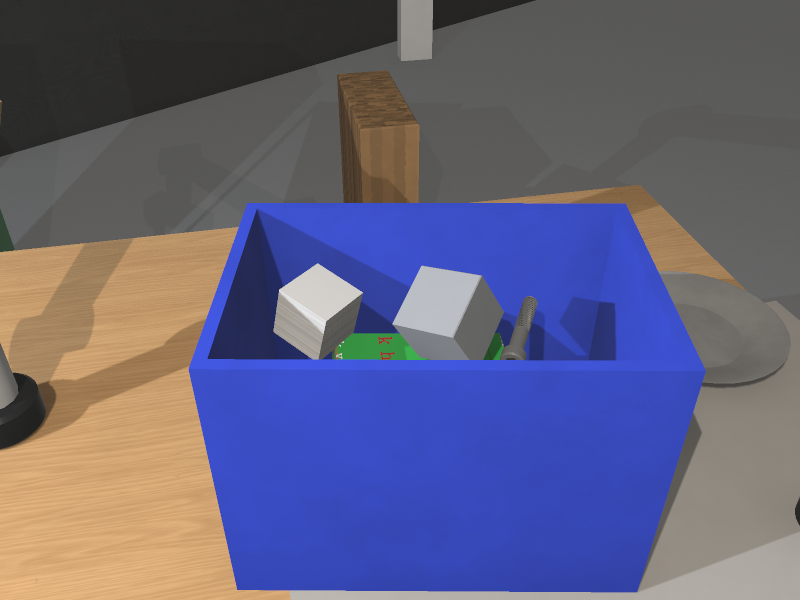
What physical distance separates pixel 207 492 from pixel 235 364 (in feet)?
0.81

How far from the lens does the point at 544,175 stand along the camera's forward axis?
2.88 m

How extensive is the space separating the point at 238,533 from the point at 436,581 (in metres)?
0.15

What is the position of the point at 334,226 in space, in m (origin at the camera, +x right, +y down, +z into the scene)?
(-0.052, -0.059, 0.604)

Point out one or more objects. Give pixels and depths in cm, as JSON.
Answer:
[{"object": "bolt", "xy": [520, 331], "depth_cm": 57.2}]

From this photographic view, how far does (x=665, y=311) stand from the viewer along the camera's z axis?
19.07 inches

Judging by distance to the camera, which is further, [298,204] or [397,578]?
[298,204]

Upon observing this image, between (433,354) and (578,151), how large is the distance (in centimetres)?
268.0

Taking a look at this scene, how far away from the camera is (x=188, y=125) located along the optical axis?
3.28m

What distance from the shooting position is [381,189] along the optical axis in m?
2.13

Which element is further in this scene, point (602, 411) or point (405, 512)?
point (405, 512)

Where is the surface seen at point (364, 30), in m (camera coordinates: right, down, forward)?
(-0.189, -1.433, 4.029)

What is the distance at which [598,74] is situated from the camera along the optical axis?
3.77 meters

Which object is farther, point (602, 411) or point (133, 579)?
point (133, 579)

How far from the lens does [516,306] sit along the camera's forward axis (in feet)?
2.13

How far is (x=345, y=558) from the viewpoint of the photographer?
1.790 feet

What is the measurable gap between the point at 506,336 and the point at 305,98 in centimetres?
306.5

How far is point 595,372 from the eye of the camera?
43.9 cm
